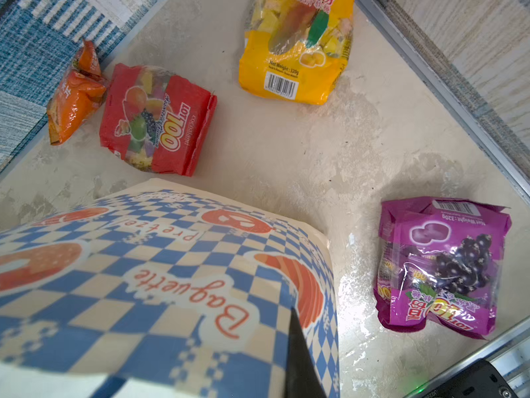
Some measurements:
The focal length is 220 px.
- Depth-wise, which is further back, the purple berry packet located at column 442, row 235 or the pale orange snack packet located at column 79, row 94? Use a full sentence.
- Seen from the camera, of the purple berry packet located at column 442, row 235 and the pale orange snack packet located at column 79, row 94 the further one is the pale orange snack packet.
- I need the length of the pale orange snack packet located at column 79, row 94. Use a full sentence.
- Measured end to end, the pale orange snack packet located at column 79, row 94 is approximately 6 inches.
